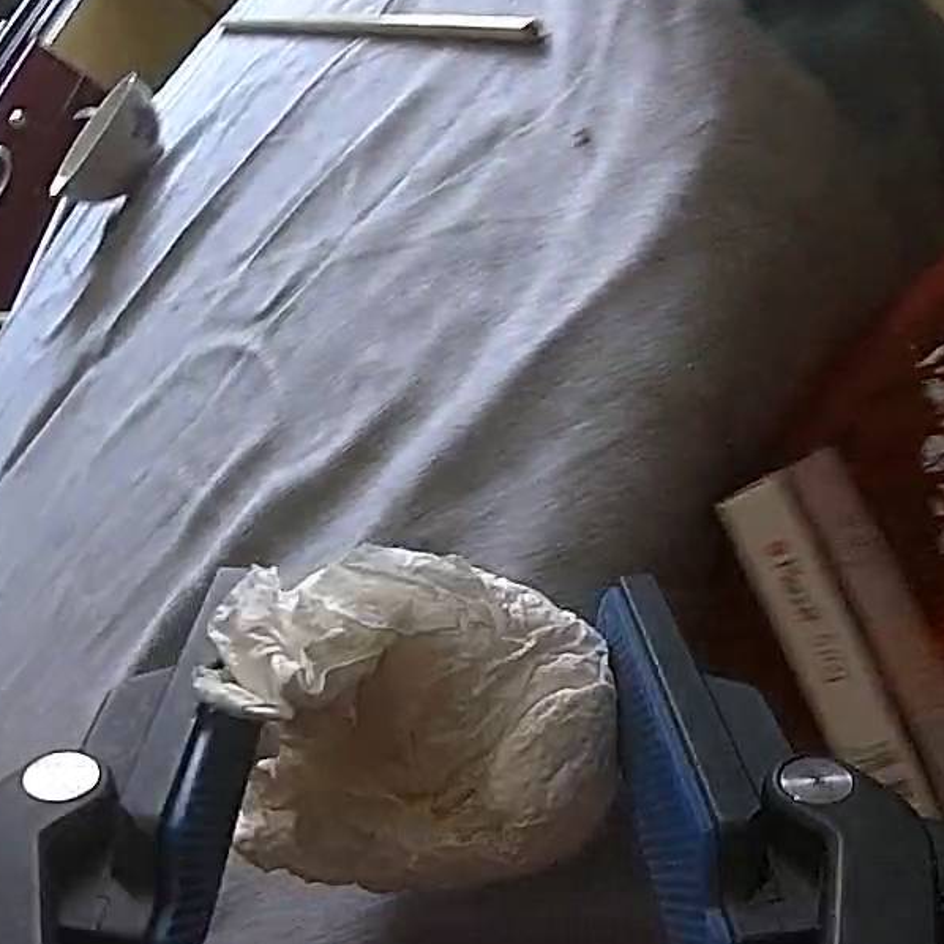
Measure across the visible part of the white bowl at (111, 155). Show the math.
Actual size ≈ 10.2 cm
Edges: (84, 202), (150, 91)
Apparent size = √((150 − 84)² + (202 − 91)²) = 129 px
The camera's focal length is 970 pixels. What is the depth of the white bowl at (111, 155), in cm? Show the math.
Depth = focal length × actual size ÷ apparent size = 970 × 10.2 ÷ 129 = 76.7 cm
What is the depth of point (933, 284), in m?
0.234
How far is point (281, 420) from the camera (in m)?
0.359
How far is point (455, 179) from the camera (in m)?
0.355
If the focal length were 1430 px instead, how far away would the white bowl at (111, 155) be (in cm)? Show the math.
Depth = focal length × actual size ÷ apparent size = 1430 × 10.2 ÷ 129 = 113.1 cm
